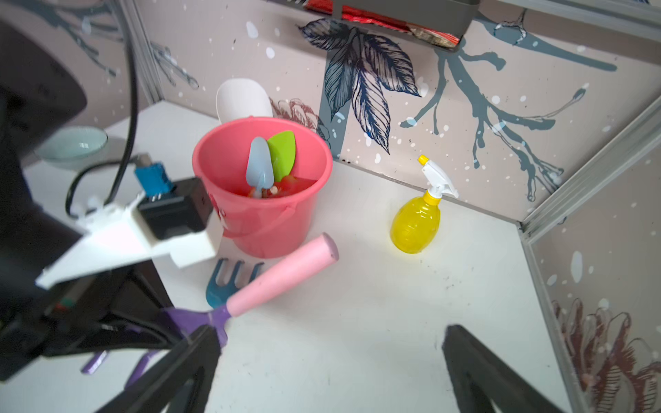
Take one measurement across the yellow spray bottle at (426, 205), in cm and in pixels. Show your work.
True size ≈ 18.1 cm
Opposite edges: (408, 253), (441, 169)
Size in the image = √((441 - 408)² + (253 - 169)²) = 90 px
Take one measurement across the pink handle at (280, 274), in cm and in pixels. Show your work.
True size ≈ 2.2 cm
Opposite edges: (274, 265), (289, 289)
Size in the image = √((289 - 274)² + (289 - 265)²) = 28 px
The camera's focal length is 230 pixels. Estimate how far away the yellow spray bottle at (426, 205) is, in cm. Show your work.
Depth = focal length · true size / size in the image = 230 · 18.1 / 90 = 46.3 cm
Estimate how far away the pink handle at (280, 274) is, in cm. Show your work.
Depth = focal length · true size / size in the image = 230 · 2.2 / 28 = 18.1 cm
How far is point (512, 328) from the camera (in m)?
0.44
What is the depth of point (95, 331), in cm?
16.7
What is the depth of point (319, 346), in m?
0.37
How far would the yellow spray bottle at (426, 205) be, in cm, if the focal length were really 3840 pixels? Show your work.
Depth = focal length · true size / size in the image = 3840 · 18.1 / 90 = 772.3 cm
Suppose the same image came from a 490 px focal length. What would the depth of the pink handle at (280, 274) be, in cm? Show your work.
Depth = focal length · true size / size in the image = 490 · 2.2 / 28 = 38.5 cm
